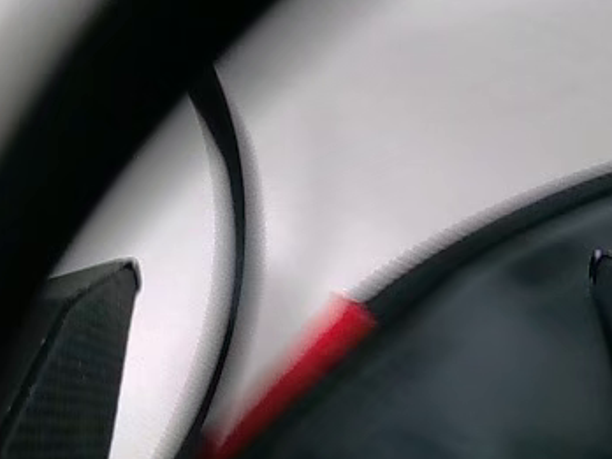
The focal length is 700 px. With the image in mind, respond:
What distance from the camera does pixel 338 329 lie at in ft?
0.37

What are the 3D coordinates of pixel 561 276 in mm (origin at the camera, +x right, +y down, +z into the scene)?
(40, 7, 109)

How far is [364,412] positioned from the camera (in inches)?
3.93

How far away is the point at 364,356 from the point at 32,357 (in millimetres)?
51

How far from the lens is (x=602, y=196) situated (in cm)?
13.1

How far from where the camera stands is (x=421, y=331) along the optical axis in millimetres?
107

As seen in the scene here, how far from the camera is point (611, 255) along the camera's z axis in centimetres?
9.8

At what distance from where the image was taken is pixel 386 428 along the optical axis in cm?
9.9

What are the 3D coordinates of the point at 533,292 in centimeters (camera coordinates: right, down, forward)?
(3.5, 1.0, 10.9)

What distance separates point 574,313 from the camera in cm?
10.7

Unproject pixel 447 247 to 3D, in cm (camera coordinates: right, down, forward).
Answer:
(2.4, 0.3, 11.9)

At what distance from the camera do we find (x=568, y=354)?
10.5 cm

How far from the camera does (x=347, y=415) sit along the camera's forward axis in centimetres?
10.0
